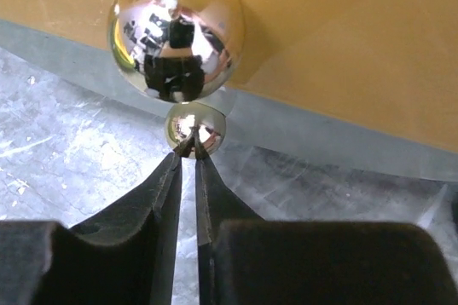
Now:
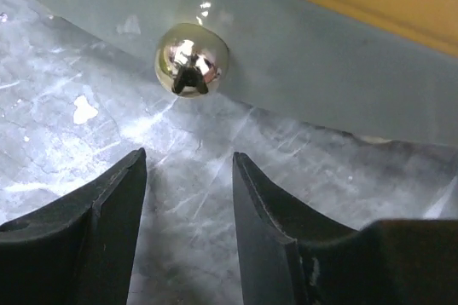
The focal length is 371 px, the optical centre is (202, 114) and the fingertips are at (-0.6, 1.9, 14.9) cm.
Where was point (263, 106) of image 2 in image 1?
[263, 145]
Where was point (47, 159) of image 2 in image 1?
[83, 203]
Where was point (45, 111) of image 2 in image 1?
[77, 160]
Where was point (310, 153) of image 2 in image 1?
[310, 176]
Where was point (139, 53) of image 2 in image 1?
[149, 109]
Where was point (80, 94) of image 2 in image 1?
[105, 143]
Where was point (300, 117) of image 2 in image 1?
[297, 151]
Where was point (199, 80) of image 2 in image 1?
[199, 148]
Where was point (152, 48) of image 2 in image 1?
[160, 109]
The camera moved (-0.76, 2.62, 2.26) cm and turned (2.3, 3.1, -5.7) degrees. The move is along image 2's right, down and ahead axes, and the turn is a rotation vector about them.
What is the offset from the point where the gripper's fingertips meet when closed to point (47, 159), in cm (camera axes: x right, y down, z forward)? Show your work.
Match in image 1: (83, 203)
Lens distortion: small
Without the rotation = (83, 203) rotated by (-2.3, -3.1, 5.7) degrees = (50, 207)
Parallax in y = 207 - 159 = 48 px
Pixels from centre = 207 - 114 = 93 px
Depth = (focal length * move down - pixels from centre * move ahead) / parallax = (371 * 2.62 - 93 * 2.26) / 48 = (972.02 - 210.18) / 48 = 761.84 / 48 = 15.9 cm
Right of the camera = (x - centre x) * depth / focal length = (47 - 202) * 15.9 / 371 = -6.6 cm
Down from the camera = (y - centre y) * depth / focal length = (159 - 114) * 15.9 / 371 = 1.9 cm
Offset = (right, down, depth) - fingertips = (-6.6, 1.9, 15.9) - (-0.6, 1.9, 14.9) = (-6.0, 0.0, 1.0) cm
Between the fingers? no
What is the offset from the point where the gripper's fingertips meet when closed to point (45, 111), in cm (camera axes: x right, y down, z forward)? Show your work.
Match in image 1: (77, 160)
Lens distortion: small
Without the rotation = (77, 160) rotated by (-2.3, -3.1, 5.7) degrees = (49, 162)
Parallax in y = 162 - 111 = 51 px
Pixels from centre = 162 - 114 = 48 px
Depth = (focal length * move down - pixels from centre * move ahead) / parallax = (371 * 2.62 - 48 * 2.26) / 51 = (972.02 - 108.48) / 51 = 863.54 / 51 = 16.9 cm
Right of the camera = (x - centre x) * depth / focal length = (45 - 202) * 16.9 / 371 = -7.2 cm
Down from the camera = (y - centre y) * depth / focal length = (111 - 114) * 16.9 / 371 = -0.1 cm
Offset = (right, down, depth) - fingertips = (-7.2, -0.1, 16.9) - (-0.6, 1.9, 14.9) = (-6.6, -2.0, 2.0) cm
Between the fingers? no
